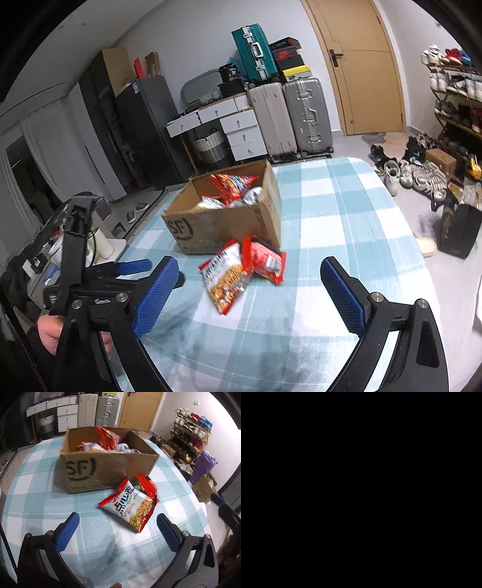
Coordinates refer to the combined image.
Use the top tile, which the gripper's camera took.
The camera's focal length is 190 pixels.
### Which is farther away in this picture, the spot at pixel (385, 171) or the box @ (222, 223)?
The spot at pixel (385, 171).

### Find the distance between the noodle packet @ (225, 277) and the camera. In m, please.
About 0.268 m.

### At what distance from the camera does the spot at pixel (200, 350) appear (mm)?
About 210 mm.

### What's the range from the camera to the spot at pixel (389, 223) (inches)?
About 11.3 in.

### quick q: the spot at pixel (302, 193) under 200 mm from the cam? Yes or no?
No.

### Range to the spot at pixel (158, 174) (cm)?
About 259.3 cm.

